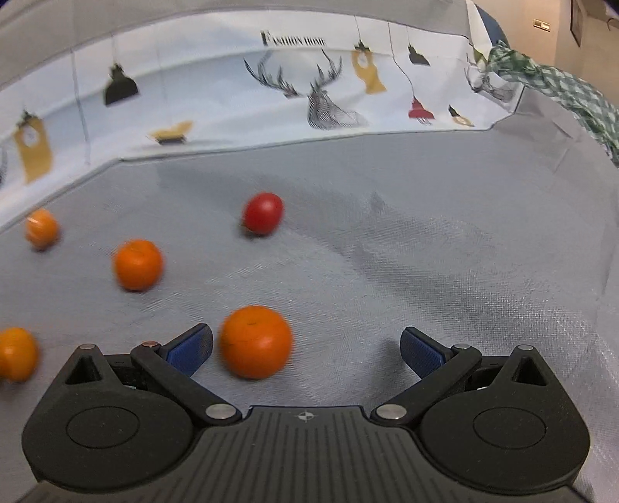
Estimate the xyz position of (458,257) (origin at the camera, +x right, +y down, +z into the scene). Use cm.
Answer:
(11.5, -0.2, 20.1)

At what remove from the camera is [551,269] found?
0.192 m

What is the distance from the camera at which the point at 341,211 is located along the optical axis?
24.1cm

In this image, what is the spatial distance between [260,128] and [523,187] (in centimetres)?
37.8

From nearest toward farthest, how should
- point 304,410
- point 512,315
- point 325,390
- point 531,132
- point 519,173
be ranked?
point 304,410, point 325,390, point 512,315, point 519,173, point 531,132

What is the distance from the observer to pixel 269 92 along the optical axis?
0.408 metres

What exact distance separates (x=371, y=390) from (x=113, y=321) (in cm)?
16.1

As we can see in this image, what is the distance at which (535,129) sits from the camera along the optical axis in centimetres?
48.7

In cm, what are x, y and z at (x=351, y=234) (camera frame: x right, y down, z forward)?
(3.3, -1.9, 21.9)

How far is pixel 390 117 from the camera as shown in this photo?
479mm

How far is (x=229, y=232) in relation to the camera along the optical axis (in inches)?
8.73

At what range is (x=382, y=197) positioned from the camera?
10.29 inches

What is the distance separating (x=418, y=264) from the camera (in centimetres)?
19.5

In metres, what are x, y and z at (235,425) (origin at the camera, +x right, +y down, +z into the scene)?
(-0.015, 0.035, 0.052)

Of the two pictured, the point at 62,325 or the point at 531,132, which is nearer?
the point at 62,325

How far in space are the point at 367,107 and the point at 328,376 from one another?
47.9 cm

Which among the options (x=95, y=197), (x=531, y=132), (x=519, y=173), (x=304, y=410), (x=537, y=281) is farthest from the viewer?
(x=531, y=132)

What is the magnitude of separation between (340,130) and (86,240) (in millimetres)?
369

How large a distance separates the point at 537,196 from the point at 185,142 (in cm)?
46.2

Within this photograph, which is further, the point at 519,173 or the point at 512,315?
the point at 519,173

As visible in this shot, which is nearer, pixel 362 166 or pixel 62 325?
pixel 62 325

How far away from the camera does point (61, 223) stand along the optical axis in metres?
0.217

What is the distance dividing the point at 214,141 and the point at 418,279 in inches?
10.82
